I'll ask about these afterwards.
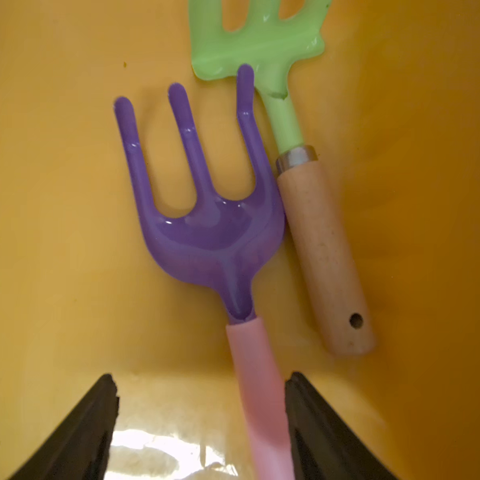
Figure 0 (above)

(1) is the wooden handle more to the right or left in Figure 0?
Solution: Right
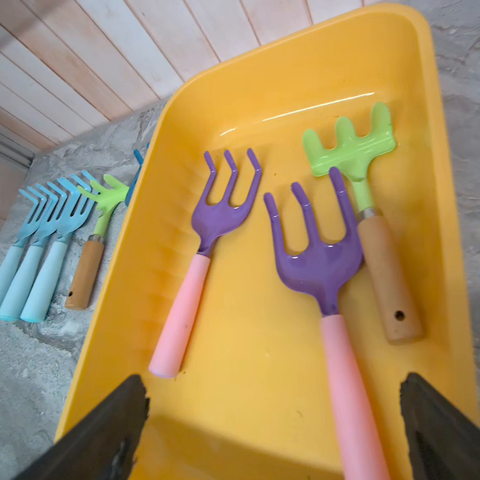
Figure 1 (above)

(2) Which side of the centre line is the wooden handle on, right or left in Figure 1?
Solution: Right
